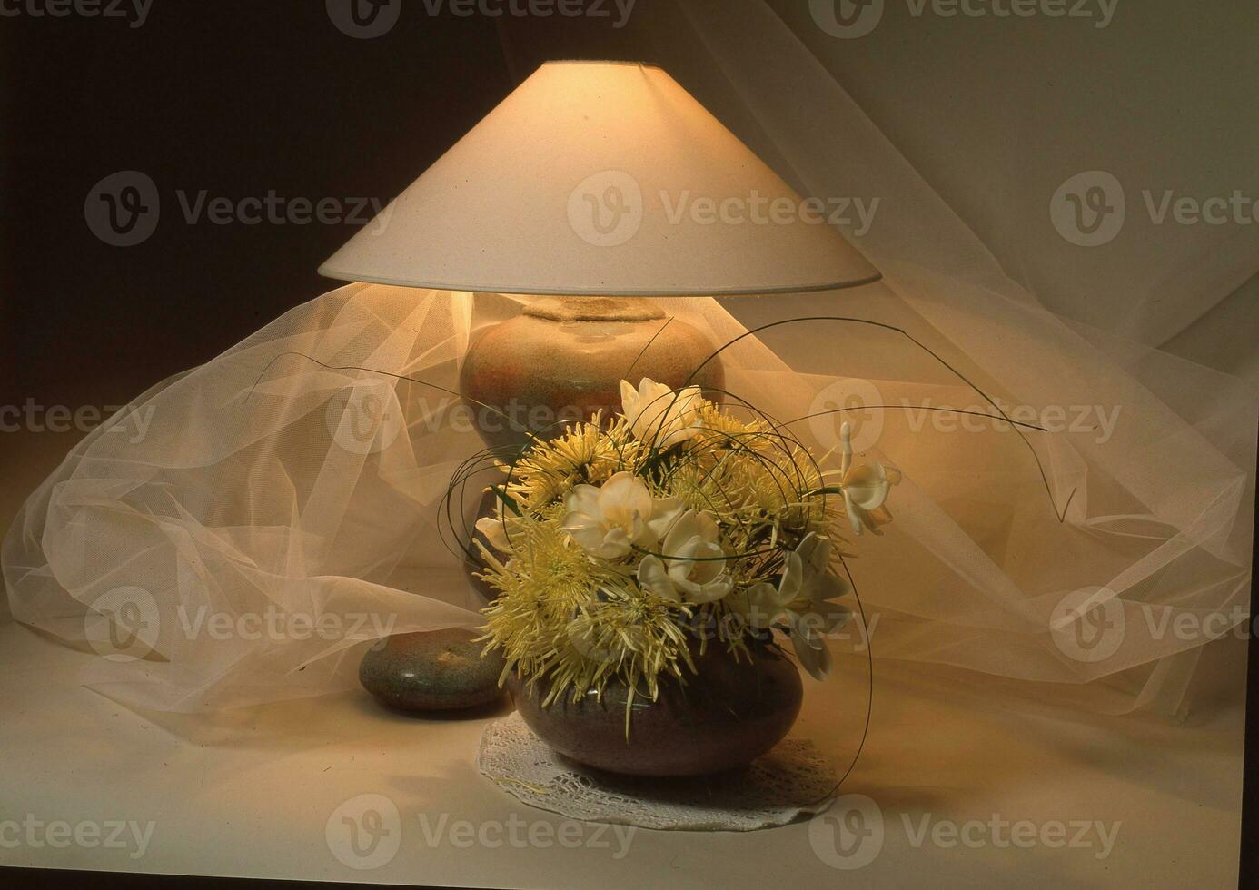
| Euclidean the white conical lampshade located at x=603, y=202–the white lace doily located at x=659, y=798 (m) | 0.40 |
| real distance the spot at pixel x=820, y=707 to the ceramic lamp base located at x=577, y=362 (m) | 0.33 |
| 3D distance between the glazed brown vase located at x=676, y=717 and the flower arrangement located at x=669, y=545 (m) | 0.11 |
| the white lace doily located at x=659, y=798 camera depth (m) | 1.47 |
| depth to the white conical lampshade located at x=603, y=202 (m) | 1.49 |
| the glazed brown vase located at x=676, y=717 observed depth (m) | 1.43 |
| straight-line distance the spot at pixel x=1188, y=29 to the spot at pixel x=400, y=628 (m) | 0.73 |
| the flower arrangement located at x=669, y=545 camera range (m) | 1.40 |
